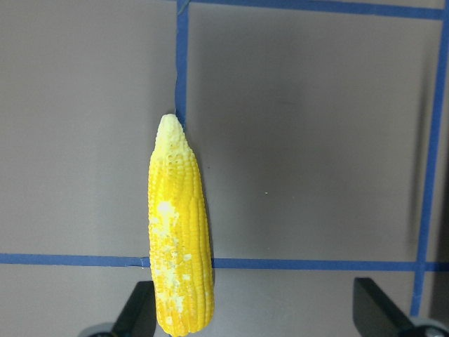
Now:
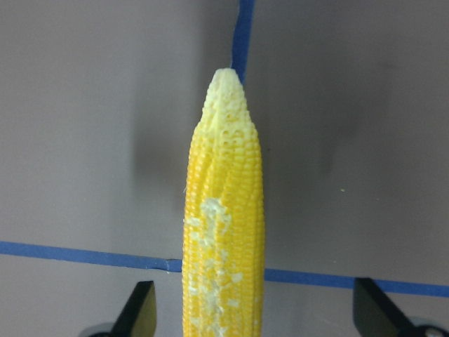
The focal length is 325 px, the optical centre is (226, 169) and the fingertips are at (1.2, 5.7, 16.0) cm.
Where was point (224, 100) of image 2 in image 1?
[168, 135]
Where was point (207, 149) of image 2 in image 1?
[158, 169]
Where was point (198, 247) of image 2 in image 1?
[158, 238]
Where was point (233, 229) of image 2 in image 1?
[180, 222]
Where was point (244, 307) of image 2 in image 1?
[195, 280]
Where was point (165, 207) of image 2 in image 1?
[136, 217]
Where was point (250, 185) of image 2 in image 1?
[190, 191]
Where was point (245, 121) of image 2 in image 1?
[184, 148]
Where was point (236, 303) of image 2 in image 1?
[188, 277]
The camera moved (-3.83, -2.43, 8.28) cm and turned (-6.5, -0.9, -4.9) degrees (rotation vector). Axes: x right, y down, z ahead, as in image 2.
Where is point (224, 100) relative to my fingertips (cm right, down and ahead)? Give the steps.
Same point in image 1: (168, 135)
Lens distortion: small
Corrected for the turn = (168, 135) rotated by (6.5, 0.9, 4.9) degrees = (177, 93)
Parallax in x = 177 − 224 = -47 px
Pixels from centre = 177 − 226 = -49 px
Depth = (focal length × move right − pixels from centre × move ahead) / parallax = (325 × (-3.83) − (-49) × 8.28) / (-47) = (-1244.75 − (-405.72)) / (-47) = -839.03 / (-47) = 17.9 cm
Right of the camera = (x − centre x) × depth / focal length = (224 − 226) × 17.9 / 325 = -0.1 cm
Down from the camera = (y − centre y) × depth / focal length = (100 − 169) × 17.9 / 325 = -3.8 cm
From the fingertips = (right, down, depth) − fingertips = (-0.1, -3.8, 17.9) − (1.2, 5.7, 16.0) = (-1.3, -9.5, 1.9) cm
If I closed now, would that point be between the fingertips? no
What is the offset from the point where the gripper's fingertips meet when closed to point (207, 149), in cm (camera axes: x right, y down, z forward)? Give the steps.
Same point in image 1: (158, 169)
Lens distortion: small
Corrected for the turn = (158, 169) rotated by (6.5, 0.9, 4.9) degrees = (165, 126)
Parallax in x = 165 − 207 = -42 px
Pixels from centre = 165 − 226 = -61 px
Depth = (focal length × move right − pixels from centre × move ahead) / parallax = (325 × (-3.83) − (-61) × 8.28) / (-42) = (-1244.75 − (-505.08)) / (-42) = -739.67 / (-42) = 17.6 cm
Right of the camera = (x − centre x) × depth / focal length = (207 − 226) × 17.6 / 325 = -1.0 cm
Down from the camera = (y − centre y) × depth / focal length = (149 − 169) × 17.6 / 325 = -1.1 cm
From the fingertips = (right, down, depth) − fingertips = (-1.0, -1.1, 17.6) − (1.2, 5.7, 16.0) = (-2.2, -6.8, 1.6) cm
If I closed now, would that point be between the fingertips? no
